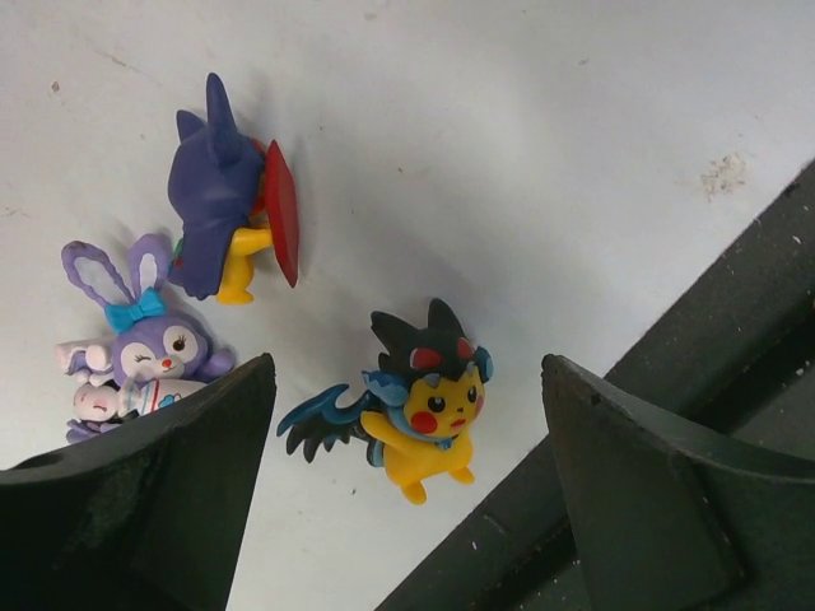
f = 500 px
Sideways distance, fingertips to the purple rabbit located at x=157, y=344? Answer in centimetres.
left by 10
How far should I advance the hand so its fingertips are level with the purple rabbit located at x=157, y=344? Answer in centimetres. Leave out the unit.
3
